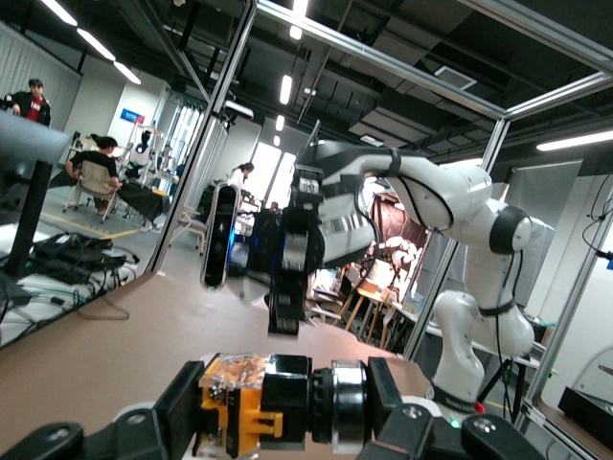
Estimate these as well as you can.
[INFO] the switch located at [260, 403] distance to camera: 0.130 metres
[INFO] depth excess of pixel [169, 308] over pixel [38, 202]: 0.221 metres
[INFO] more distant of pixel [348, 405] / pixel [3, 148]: pixel [3, 148]
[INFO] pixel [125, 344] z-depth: 0.893 metres
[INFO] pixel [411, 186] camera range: 0.636 metres
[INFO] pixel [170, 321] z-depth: 1.127 metres
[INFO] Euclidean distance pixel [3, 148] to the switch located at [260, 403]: 1.097 metres
